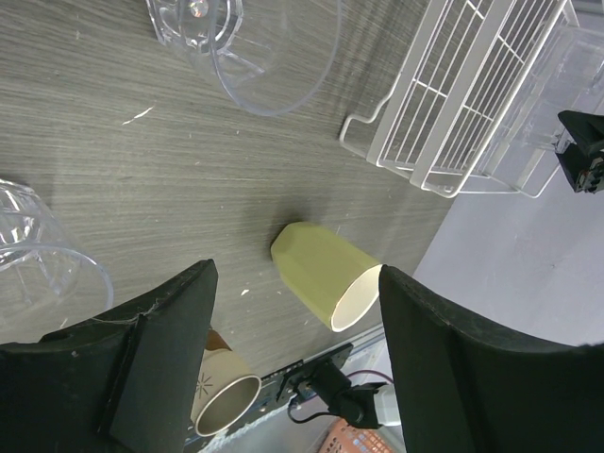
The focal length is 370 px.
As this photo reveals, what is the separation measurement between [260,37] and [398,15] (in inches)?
6.71

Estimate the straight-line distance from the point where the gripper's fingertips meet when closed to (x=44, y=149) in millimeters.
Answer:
178

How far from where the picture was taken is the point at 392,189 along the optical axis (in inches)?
21.55

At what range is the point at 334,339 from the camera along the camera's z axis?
0.707 m

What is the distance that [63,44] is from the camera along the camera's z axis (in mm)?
198

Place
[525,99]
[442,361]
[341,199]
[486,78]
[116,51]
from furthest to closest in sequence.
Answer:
1. [525,99]
2. [486,78]
3. [341,199]
4. [116,51]
5. [442,361]

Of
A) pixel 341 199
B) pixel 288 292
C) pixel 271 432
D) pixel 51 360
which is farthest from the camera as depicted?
pixel 271 432

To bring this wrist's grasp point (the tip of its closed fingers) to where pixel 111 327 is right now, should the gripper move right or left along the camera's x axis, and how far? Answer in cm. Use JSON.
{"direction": "left", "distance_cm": 3.9}

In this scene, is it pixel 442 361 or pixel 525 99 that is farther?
pixel 525 99

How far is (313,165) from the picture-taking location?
0.395 meters

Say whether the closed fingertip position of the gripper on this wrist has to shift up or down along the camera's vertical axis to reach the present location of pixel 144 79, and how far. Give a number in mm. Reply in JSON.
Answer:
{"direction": "up", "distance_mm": 112}

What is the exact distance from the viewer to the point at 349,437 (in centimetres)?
99.7

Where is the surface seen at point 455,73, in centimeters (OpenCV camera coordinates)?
(20.8, -21.0, 49.5)

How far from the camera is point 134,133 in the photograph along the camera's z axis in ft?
0.815

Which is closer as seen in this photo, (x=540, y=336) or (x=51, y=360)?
(x=51, y=360)

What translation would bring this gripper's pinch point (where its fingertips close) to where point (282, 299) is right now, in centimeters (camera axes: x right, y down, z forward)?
(-2.4, 7.9, 34.6)

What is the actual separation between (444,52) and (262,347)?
1.514 ft

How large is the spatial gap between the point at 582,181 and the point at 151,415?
24.69 inches

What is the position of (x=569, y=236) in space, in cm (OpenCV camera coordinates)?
(50.5, 1.6, 68.8)

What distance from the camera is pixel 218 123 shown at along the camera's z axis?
289 mm

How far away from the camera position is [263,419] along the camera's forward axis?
0.664m

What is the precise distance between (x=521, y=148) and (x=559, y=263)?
0.241 metres

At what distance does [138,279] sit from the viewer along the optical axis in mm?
314

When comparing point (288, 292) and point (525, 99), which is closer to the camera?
point (288, 292)

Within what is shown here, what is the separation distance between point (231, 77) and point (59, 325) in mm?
233

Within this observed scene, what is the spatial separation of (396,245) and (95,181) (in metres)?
0.533

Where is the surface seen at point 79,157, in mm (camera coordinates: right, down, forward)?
(-142, -45, 233)
